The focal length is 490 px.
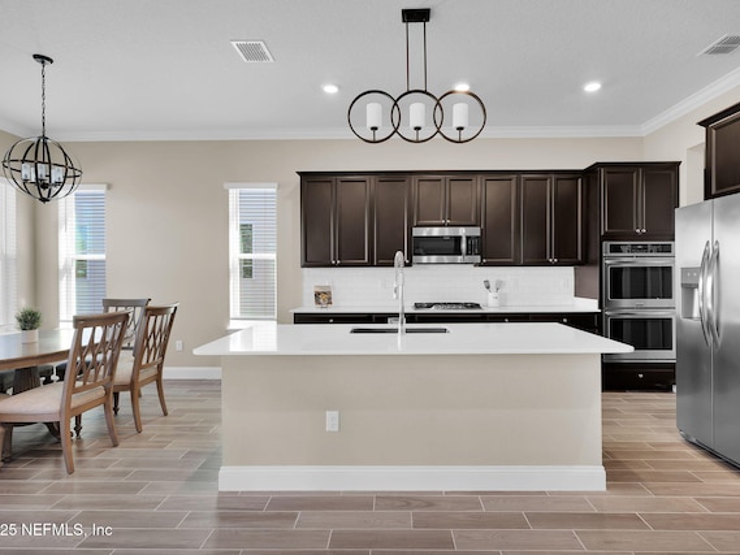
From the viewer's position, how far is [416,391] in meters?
2.78

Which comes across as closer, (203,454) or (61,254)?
(203,454)

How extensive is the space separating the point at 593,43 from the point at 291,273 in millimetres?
3745

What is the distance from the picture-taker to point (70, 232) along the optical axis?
19.5 ft

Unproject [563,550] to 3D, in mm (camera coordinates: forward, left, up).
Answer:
(2138, -855, -1204)

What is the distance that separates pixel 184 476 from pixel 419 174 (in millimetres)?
3657

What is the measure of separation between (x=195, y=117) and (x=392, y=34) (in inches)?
107

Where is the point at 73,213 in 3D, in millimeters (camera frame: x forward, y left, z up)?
(5941, 3515, 756)

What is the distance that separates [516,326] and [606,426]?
126 centimetres

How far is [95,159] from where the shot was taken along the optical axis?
5833mm

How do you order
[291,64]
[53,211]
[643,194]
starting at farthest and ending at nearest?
1. [53,211]
2. [643,194]
3. [291,64]

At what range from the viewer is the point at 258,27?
3.32m

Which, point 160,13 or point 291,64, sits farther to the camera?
point 291,64

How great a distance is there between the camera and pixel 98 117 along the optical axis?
525cm

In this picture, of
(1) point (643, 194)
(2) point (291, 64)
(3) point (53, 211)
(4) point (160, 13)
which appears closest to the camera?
(4) point (160, 13)

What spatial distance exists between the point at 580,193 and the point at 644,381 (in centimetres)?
207

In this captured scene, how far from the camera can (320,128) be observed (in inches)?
219

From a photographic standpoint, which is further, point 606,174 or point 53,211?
point 53,211

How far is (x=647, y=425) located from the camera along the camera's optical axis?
3.87m

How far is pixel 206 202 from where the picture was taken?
578 cm

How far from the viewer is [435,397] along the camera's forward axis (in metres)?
2.78

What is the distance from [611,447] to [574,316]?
5.86ft

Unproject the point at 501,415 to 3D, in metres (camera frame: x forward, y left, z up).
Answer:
(2.77, -0.75, -0.78)
